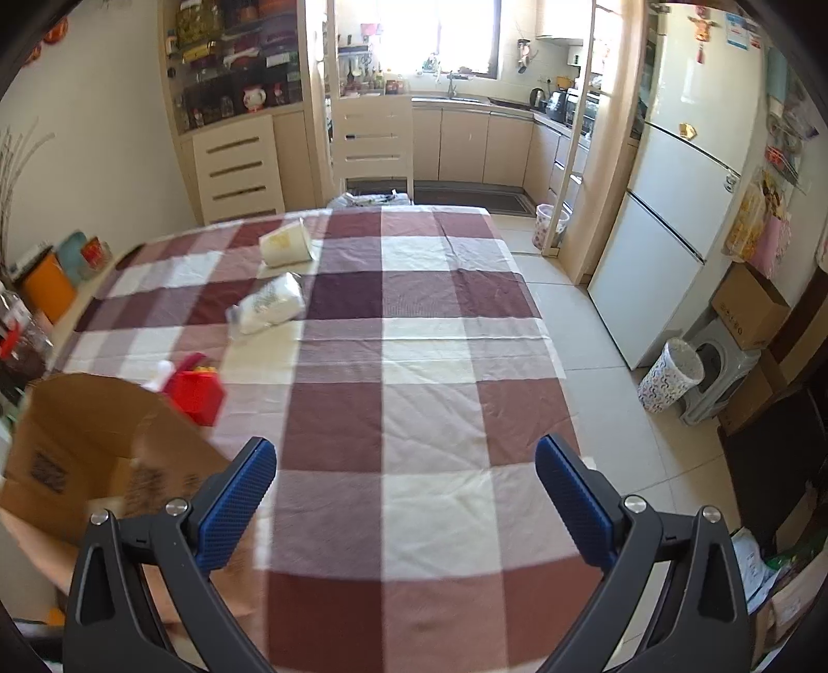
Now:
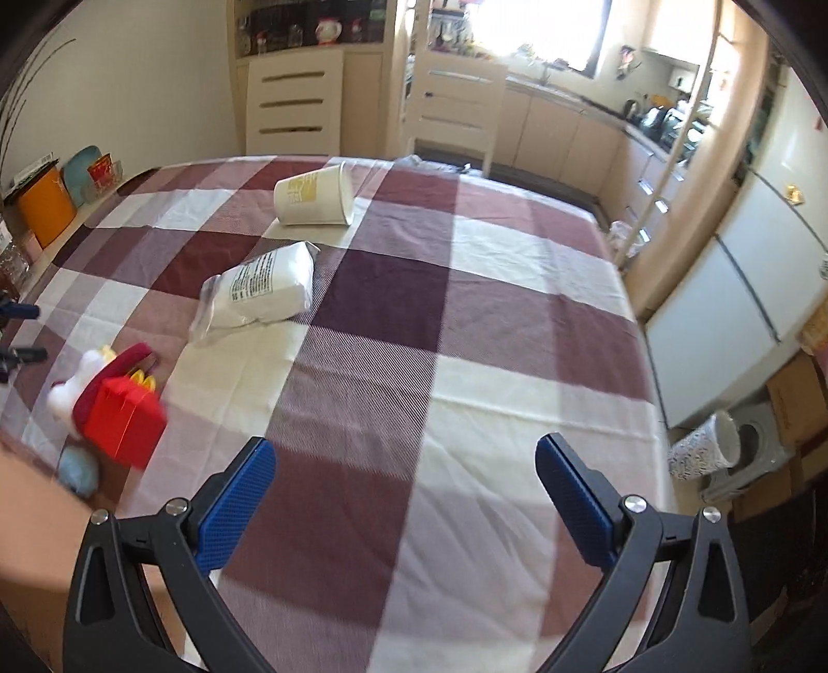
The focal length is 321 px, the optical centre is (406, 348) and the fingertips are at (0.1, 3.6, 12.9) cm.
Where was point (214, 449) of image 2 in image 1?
[263, 397]
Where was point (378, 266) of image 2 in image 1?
[337, 280]
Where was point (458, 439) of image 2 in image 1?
[403, 357]
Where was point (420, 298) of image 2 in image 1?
[368, 292]
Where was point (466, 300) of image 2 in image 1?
[396, 286]
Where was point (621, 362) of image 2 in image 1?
[510, 298]
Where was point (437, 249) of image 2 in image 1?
[373, 261]
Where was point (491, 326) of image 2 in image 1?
[413, 297]
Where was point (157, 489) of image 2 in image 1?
[229, 434]
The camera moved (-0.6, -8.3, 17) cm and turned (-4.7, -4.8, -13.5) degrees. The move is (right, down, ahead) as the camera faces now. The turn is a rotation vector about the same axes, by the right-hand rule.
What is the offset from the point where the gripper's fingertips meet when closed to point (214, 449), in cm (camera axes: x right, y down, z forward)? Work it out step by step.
Match in image 1: (263, 397)
Lens distortion: too large to triangulate
Depth ≈ 19.3 cm
Right of the camera ≈ -13.9 cm
Down from the camera ≈ 7.3 cm
From the fingertips = (right, down, depth) - fingertips = (-13.9, 7.3, 19.3) - (0.1, 3.6, 12.9) = (-14.0, 3.7, 6.4) cm
Between the fingers? no
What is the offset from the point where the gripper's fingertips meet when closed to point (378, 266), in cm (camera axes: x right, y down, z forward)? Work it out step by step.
Match in image 1: (337, 280)
Lens distortion: too large to triangulate
Depth ≈ 30.7 cm
Right of the camera ≈ -2.8 cm
Down from the camera ≈ -8.1 cm
From the fingertips = (right, down, depth) - fingertips = (-2.8, -8.1, 30.7) - (0.1, 3.6, 12.9) = (-2.9, -11.7, 17.8) cm
Between the fingers? no
